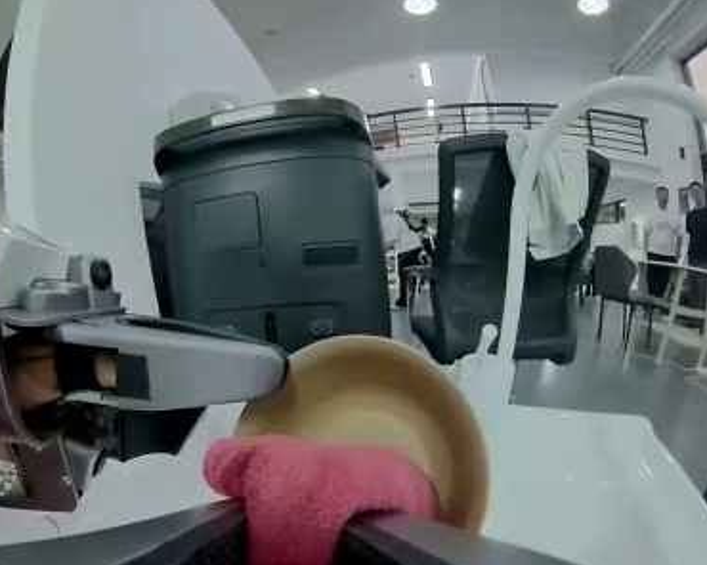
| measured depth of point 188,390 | 10cm |
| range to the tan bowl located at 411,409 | 15cm |
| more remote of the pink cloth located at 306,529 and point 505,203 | point 505,203 |
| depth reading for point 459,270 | 84cm |
